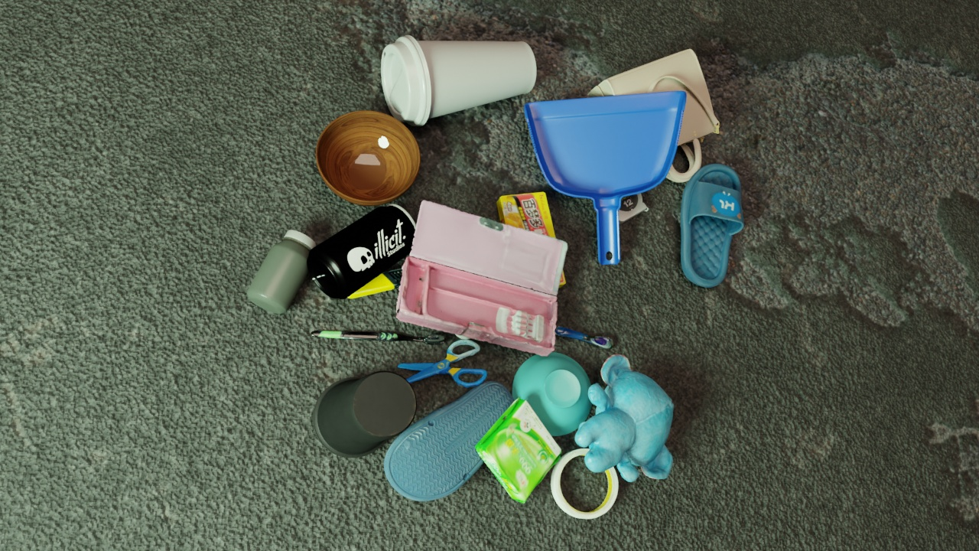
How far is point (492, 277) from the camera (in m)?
0.966
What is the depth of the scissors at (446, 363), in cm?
98.3
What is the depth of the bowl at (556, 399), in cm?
99.6
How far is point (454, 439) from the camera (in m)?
0.911
